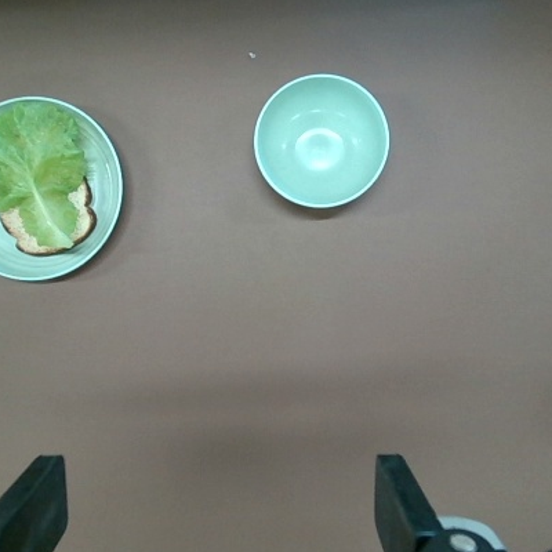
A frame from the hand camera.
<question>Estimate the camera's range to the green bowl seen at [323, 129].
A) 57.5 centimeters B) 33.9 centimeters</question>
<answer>A</answer>
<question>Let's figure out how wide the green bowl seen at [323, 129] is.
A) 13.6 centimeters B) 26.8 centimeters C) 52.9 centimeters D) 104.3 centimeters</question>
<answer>A</answer>
